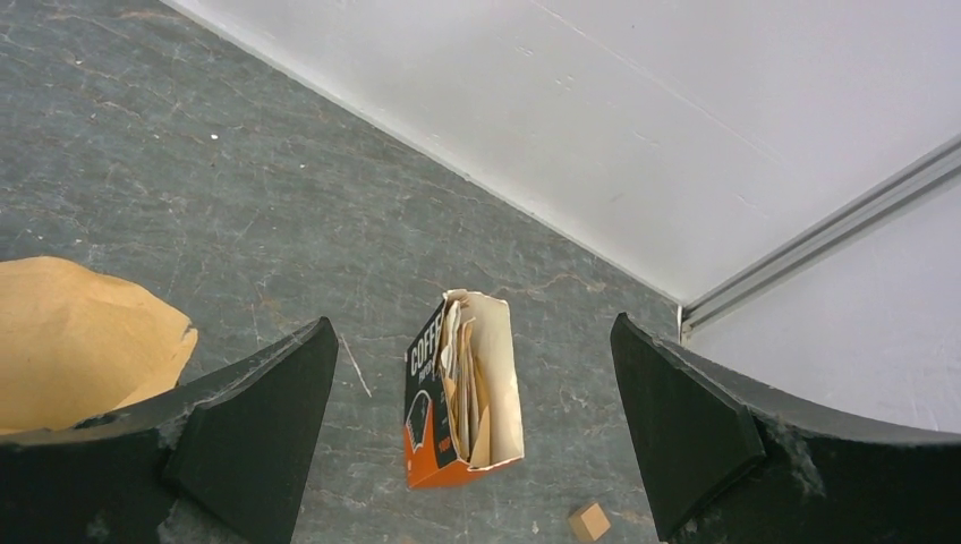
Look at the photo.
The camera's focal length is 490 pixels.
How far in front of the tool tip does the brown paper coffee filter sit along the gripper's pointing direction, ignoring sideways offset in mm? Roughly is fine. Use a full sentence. In the gripper's forward direction, the gap from the tips to the brown paper coffee filter measures 43 mm.
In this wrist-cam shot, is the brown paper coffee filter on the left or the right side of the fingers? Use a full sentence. To grasp the brown paper coffee filter, the jaws have to slide left.
